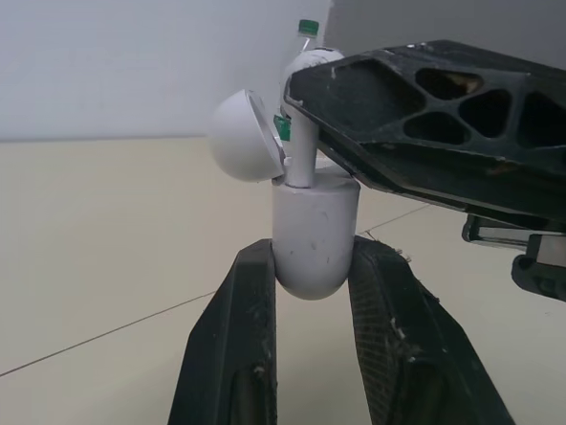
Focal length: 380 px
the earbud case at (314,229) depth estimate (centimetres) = 8
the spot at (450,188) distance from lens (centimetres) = 6
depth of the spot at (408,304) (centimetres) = 7
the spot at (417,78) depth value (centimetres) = 6
